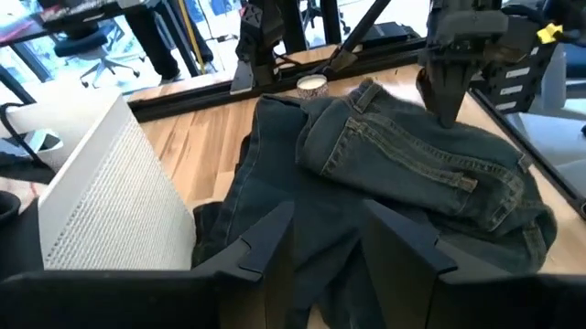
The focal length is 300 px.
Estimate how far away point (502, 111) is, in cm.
69.5
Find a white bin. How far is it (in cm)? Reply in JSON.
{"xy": [116, 225], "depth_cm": 24.7}
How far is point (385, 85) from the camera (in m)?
0.59
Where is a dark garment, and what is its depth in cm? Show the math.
Location: (375, 145)
Opposite edges: (304, 105), (555, 230)
Size in the image = √((555 - 304)² + (230 - 105)²) = 280 px
True size ≈ 28.3 cm
Depth = focal length · true size / size in the image = 300 · 28.3 / 280 = 30.3 cm
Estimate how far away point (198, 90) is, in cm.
71.9
